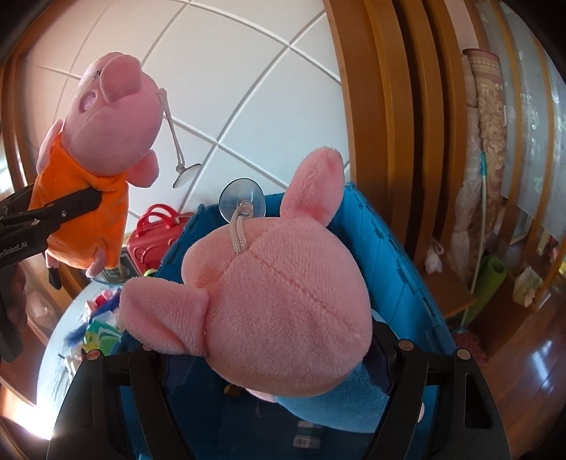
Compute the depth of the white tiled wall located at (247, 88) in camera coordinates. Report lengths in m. About 0.575m.
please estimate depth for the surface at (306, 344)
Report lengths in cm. 6.9cm, roughly.
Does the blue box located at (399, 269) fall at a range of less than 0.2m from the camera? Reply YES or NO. NO
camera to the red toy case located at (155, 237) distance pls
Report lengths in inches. About 25.6in from the camera.
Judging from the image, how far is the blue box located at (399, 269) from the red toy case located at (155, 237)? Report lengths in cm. The distance is about 69.6cm.
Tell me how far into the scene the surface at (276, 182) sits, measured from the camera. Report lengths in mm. I'd say 760mm.
